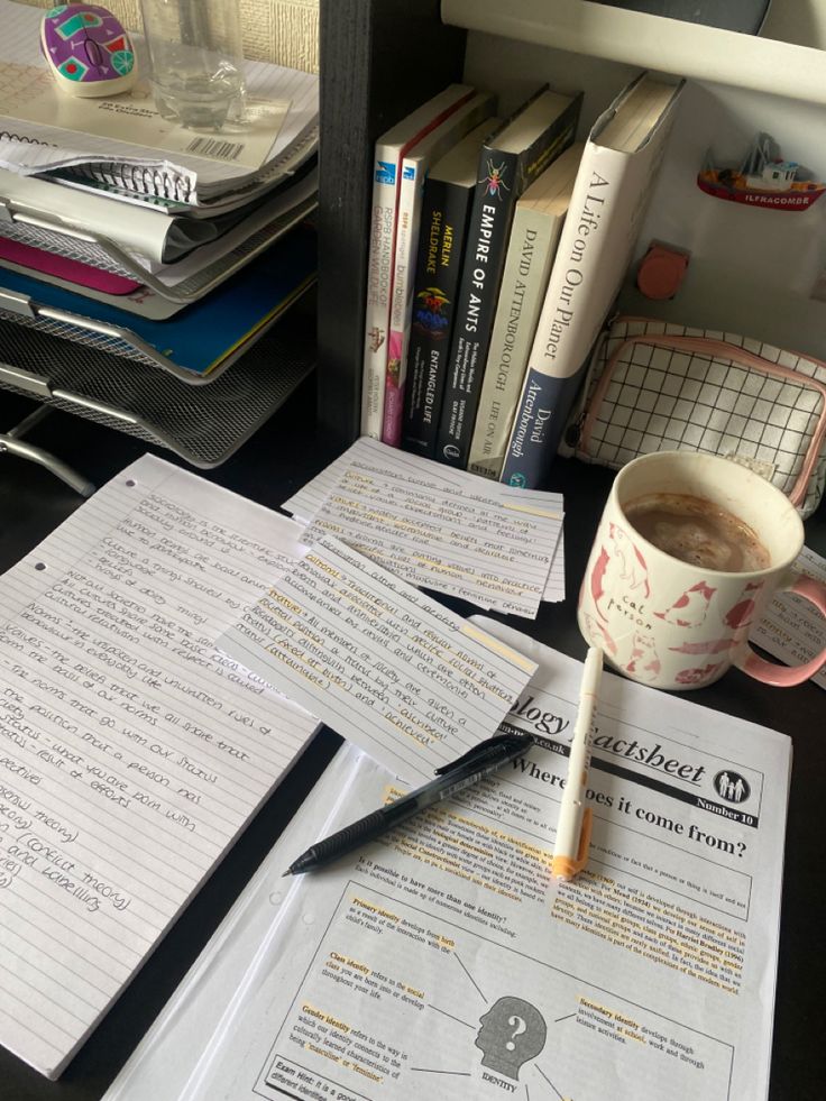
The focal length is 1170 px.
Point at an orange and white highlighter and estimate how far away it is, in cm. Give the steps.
Location: (578, 779)
Edges: (567, 878), (594, 647)
Span in the image = sqrt((594 - 567)^2 + (878 - 647)^2) = 233 px
Actual span ≈ 10.3 cm
Depth = focal length * actual span / span in the image = 1170 * 10.3 / 233 = 51.7 cm
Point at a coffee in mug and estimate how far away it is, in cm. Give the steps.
Location: (697, 532)
Edges: (626, 504), (770, 561)
Span in the image = sqrt((770 - 626)^2 + (561 - 504)^2) = 155 px
Actual span ≈ 7.7 cm
Depth = focal length * actual span / span in the image = 1170 * 7.7 / 155 = 58.1 cm
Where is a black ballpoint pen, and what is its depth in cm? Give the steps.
Location: (416, 799)
Edges: (284, 873), (529, 734)
Span in the image = sqrt((529 - 284)^2 + (873 - 734)^2) = 282 px
Actual span ≈ 12.5 cm
Depth = focal length * actual span / span in the image = 1170 * 12.5 / 282 = 51.9 cm
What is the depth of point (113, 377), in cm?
68.4
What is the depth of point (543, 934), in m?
0.489
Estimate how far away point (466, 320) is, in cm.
63.9
